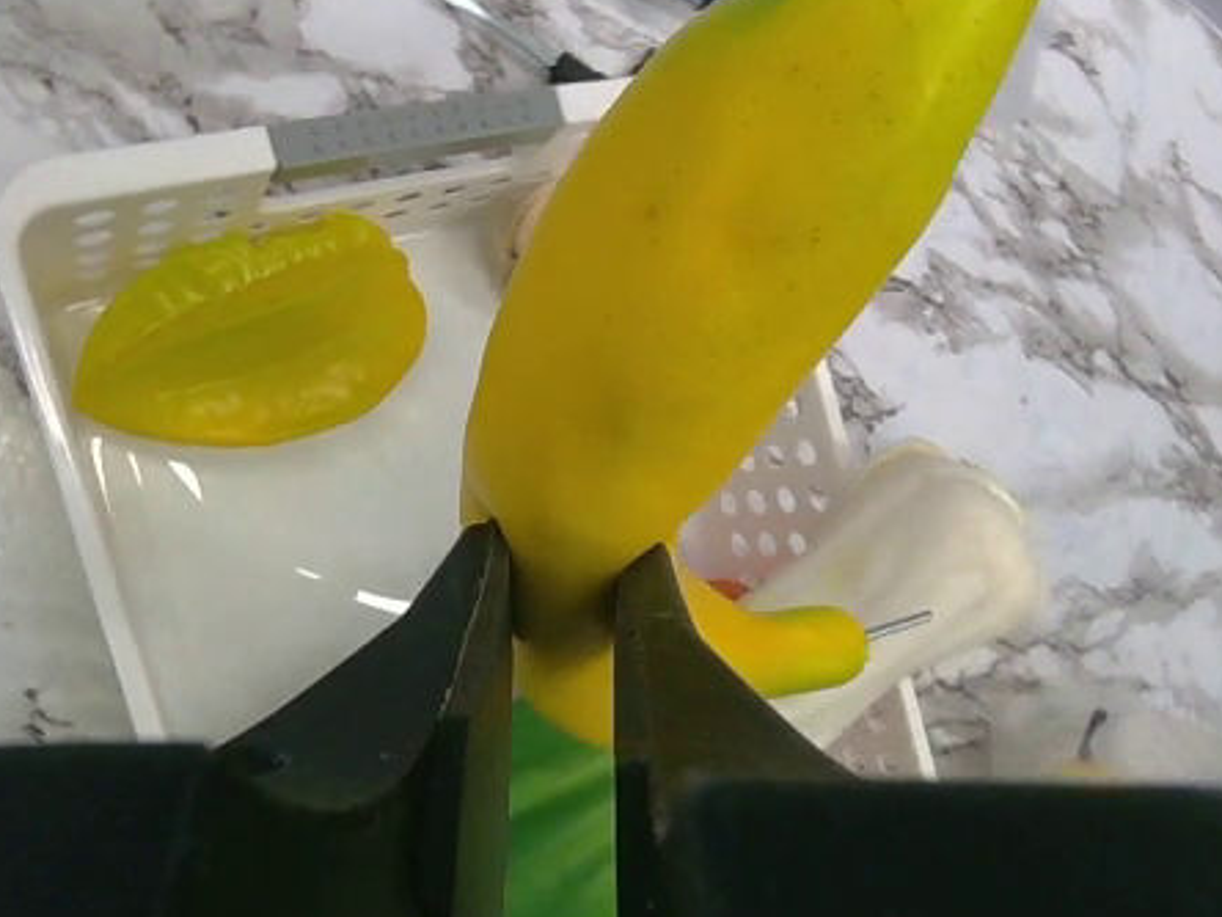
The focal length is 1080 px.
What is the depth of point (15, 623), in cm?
29.3
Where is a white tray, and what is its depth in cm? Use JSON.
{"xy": [56, 408], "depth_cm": 23.6}
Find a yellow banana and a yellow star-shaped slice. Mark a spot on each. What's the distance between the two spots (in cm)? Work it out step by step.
Yellow banana: pixel (752, 232), depth ≈ 10.1 cm
Yellow star-shaped slice: pixel (254, 326), depth ≈ 28.5 cm
Difference across the image ≈ 10.7 cm
Depth difference = 28.5 - 10.1 = 18.4 cm
Total distance = √(difference across the image² + depth difference²) = √(10.7² + 18.4²) = 21.3 cm
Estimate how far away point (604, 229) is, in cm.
10.8
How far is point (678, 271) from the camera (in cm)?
10.4
